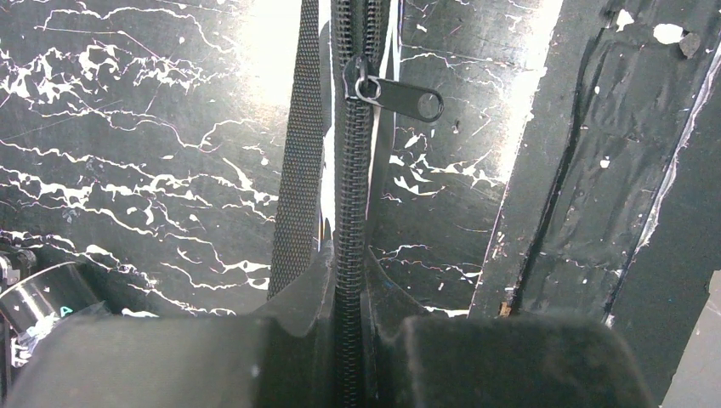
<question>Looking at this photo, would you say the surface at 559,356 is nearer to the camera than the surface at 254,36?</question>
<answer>yes</answer>
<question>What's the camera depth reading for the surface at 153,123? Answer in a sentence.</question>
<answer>The camera is separated from the surface at 153,123 by 33.3 centimetres.</answer>
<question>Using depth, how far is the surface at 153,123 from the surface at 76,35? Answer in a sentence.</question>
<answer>The surface at 153,123 and the surface at 76,35 are 11.0 centimetres apart.</answer>
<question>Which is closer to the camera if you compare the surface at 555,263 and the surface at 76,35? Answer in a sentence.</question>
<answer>Checking the surface at 555,263 against the surface at 76,35, the one with less depth is the surface at 555,263.</answer>
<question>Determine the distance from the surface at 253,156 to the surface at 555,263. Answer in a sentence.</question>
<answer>The Euclidean distance from the surface at 253,156 to the surface at 555,263 measures 26.1 centimetres.</answer>
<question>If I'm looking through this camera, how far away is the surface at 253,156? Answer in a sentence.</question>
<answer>In this image, the depth of the surface at 253,156 is roughly 31.8 centimetres.</answer>
